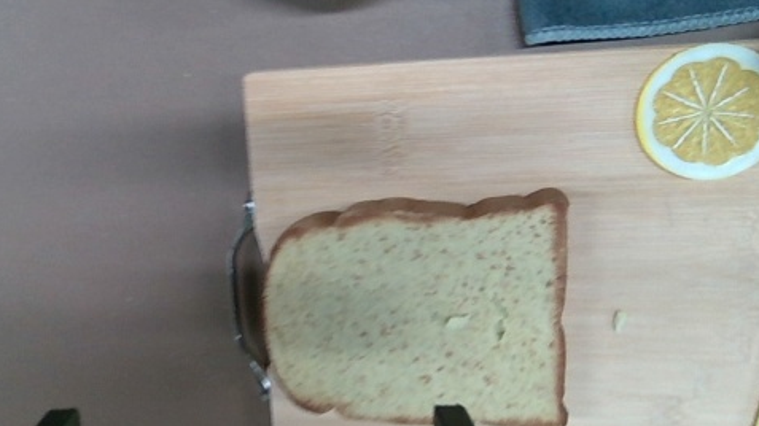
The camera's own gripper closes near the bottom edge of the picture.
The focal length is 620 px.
**Question:** How far does the slice at column 408, row 305 lie from the point of view of this shot? [millimeters] Roughly is fine. Leave out the unit.
**Answer:** 293

**Question:** For the cutting board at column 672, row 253, give the up-or-down offset from the gripper's boresight in the wrist image. [millimeters] Roughly is fine. Leave out the unit. Count down as positive.
**Answer:** -18

**Question:** The round lemon-slice disc, left of the hand or right of it?
**Answer:** right

**Question:** how far away is the round lemon-slice disc from the camera in this shot
[millimeters] Roughly is fine. Leave out the unit.
**Answer:** 260

**Question:** In the gripper's frame, where vertically is the round lemon-slice disc compared with the gripper's line of pointing? [millimeters] Roughly is fine. Leave out the unit. Use signs: + is down.
**Answer:** -83

